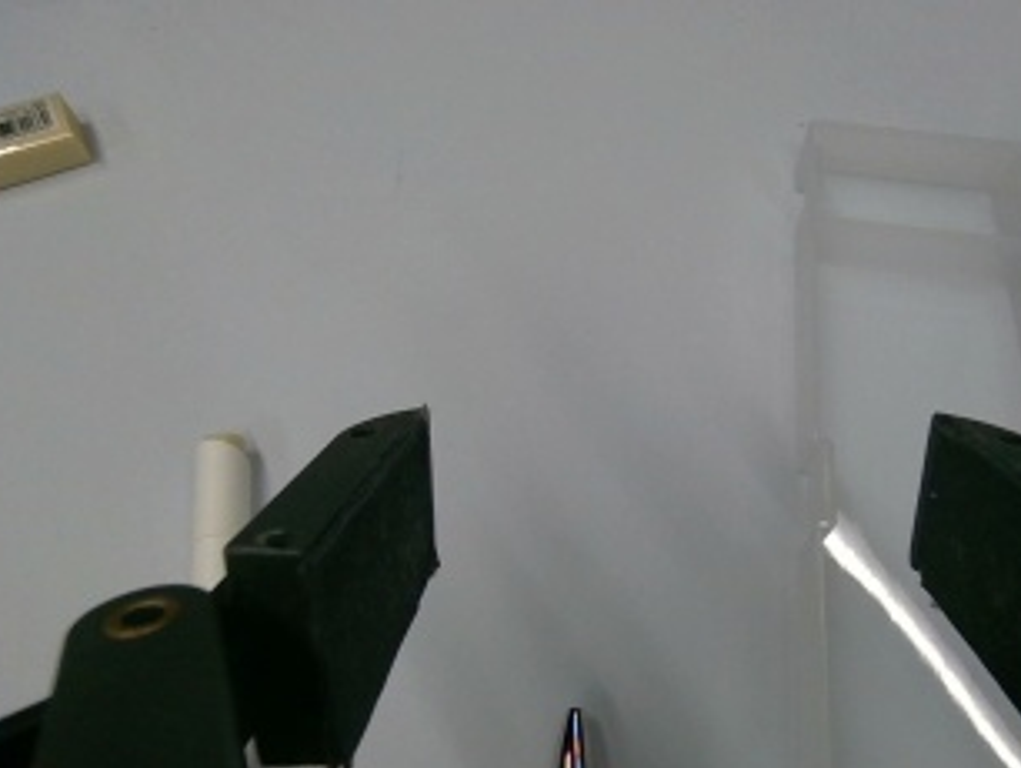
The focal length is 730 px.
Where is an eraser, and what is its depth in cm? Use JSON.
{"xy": [28, 141], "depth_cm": 22.9}
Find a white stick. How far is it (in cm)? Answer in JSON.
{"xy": [221, 502], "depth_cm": 17.8}
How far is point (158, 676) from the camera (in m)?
0.056
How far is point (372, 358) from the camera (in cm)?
20.9
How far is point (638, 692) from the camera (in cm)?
16.8
